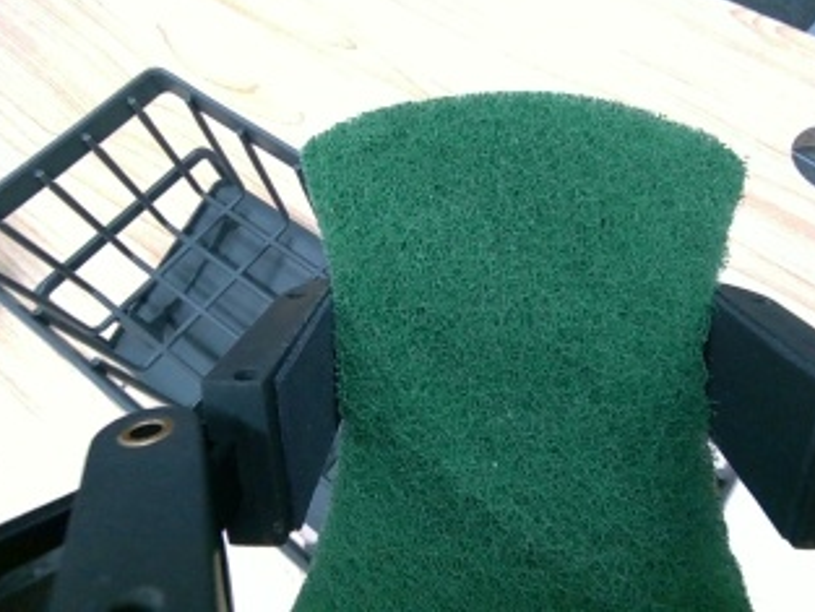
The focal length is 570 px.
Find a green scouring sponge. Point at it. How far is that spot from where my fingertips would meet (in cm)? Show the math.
Where the fingertips would meet: pixel (517, 332), depth: about 11.2 cm
Green scouring sponge: pixel (524, 212), depth: about 7.8 cm
Forward = object depth - fingertip depth = 7.8 - 11.2 = -3.4 cm
Right of the fingertips: about -0.2 cm
Down from the fingertips: about -1.9 cm
Distance = sqrt(forward^2 + right^2 + down^2) = sqrt((-3.4)^2 + (-0.2)^2 + (-1.9)^2) = 3.9 cm
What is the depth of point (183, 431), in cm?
6.3
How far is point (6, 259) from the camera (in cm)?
29.2
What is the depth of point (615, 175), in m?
0.077
